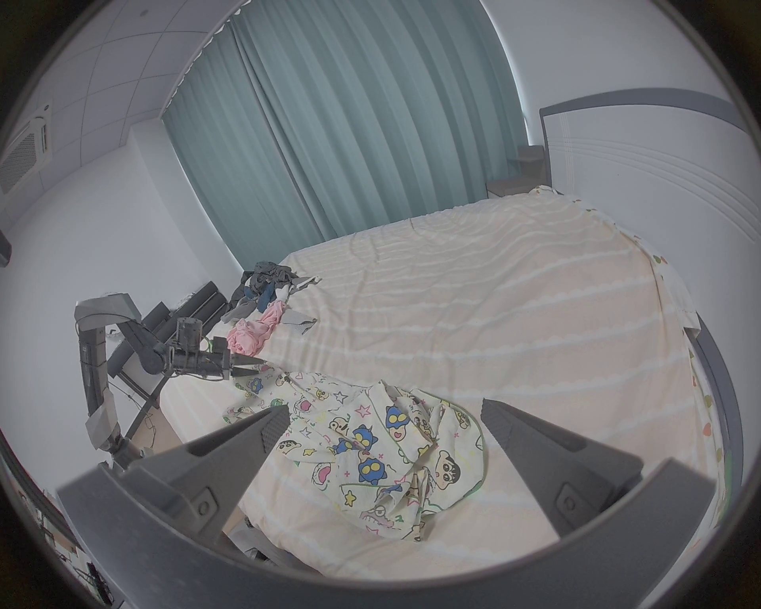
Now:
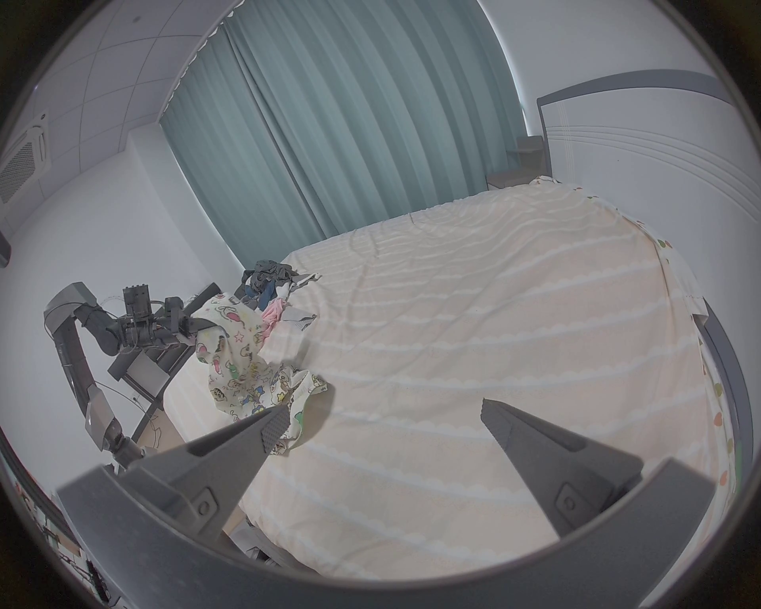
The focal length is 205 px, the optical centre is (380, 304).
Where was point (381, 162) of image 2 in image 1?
[382, 166]
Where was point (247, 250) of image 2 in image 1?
[246, 251]
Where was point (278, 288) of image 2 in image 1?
[278, 290]
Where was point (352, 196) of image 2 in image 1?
[352, 199]
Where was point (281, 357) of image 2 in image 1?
[281, 360]
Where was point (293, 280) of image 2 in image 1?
[293, 282]
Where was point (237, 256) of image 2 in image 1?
[236, 256]
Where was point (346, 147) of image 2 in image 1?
[348, 150]
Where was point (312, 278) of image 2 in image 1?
[311, 282]
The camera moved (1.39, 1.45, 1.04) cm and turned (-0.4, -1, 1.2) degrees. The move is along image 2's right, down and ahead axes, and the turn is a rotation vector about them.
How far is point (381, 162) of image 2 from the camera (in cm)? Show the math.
Same point in image 1: (382, 166)
Lens distortion: too large to triangulate
Estimated depth: about 128.0 cm
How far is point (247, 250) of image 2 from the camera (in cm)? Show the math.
Same point in image 1: (246, 251)
Lens distortion: too large to triangulate
Estimated depth: about 223.5 cm
